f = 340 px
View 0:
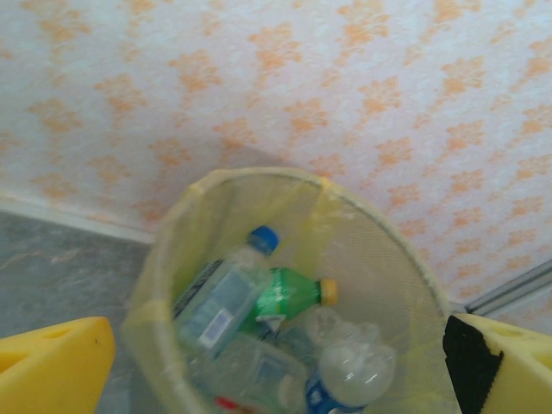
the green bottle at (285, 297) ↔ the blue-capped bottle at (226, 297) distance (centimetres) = 9
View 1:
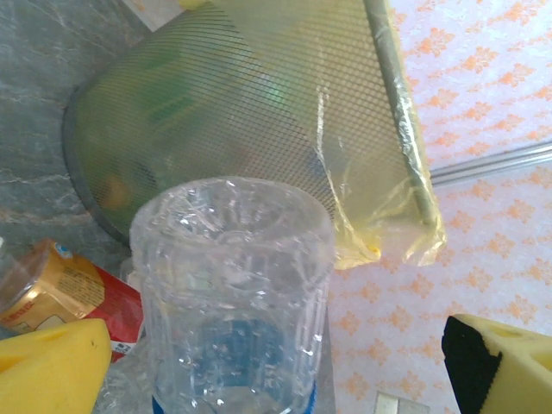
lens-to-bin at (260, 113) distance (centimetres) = 21
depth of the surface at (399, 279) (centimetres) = 84
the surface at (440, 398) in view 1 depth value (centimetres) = 70
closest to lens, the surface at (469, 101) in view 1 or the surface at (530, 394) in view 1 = surface at (530, 394) in view 1
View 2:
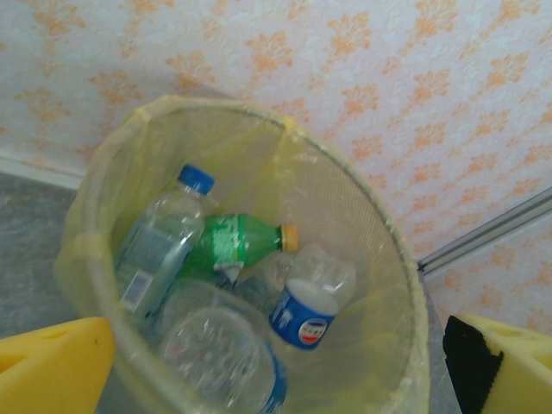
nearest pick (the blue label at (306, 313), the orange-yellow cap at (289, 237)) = blue label
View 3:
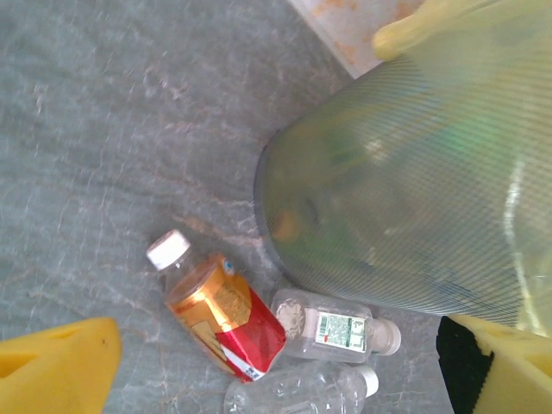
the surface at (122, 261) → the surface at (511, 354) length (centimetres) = 26
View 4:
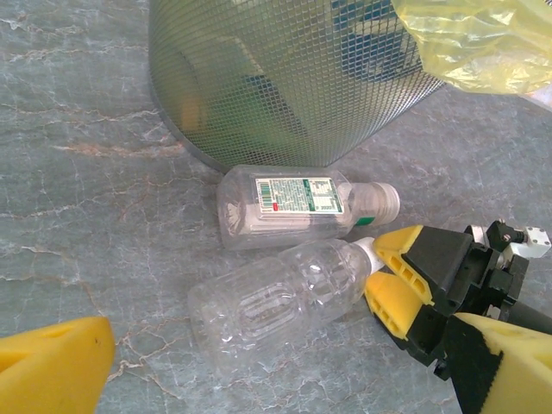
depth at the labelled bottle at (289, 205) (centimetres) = 25
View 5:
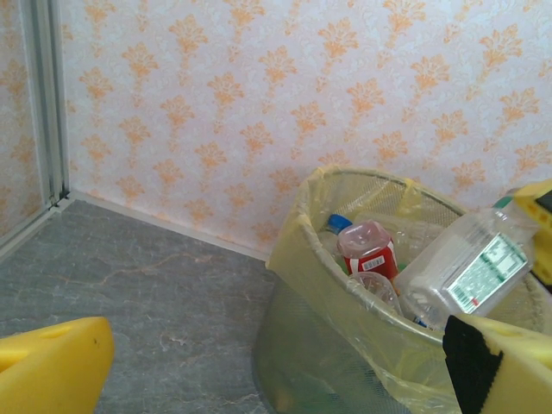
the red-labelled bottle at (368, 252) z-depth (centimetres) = 37
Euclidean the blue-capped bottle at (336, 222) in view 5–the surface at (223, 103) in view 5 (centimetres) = 28
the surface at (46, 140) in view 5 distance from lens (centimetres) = 61
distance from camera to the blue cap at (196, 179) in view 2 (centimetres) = 31
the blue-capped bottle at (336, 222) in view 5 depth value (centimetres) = 46
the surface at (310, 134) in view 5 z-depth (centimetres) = 57
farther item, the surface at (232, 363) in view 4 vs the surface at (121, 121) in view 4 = surface at (121, 121) in view 4
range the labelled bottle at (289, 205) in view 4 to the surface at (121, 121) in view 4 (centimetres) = 16
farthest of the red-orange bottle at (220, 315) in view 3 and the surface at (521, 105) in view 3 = red-orange bottle at (220, 315) in view 3
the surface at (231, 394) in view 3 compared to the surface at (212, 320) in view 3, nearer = surface at (212, 320) in view 3
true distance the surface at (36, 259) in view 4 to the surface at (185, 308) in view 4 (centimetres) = 11
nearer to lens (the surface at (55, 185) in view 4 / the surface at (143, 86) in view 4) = surface at (55, 185) in view 4
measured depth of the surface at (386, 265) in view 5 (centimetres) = 38
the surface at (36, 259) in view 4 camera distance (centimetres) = 23
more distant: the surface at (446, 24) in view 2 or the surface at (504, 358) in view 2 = surface at (446, 24) in view 2
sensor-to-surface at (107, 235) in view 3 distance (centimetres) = 27
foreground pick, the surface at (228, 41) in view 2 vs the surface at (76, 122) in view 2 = surface at (228, 41) in view 2
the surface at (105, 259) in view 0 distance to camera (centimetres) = 50
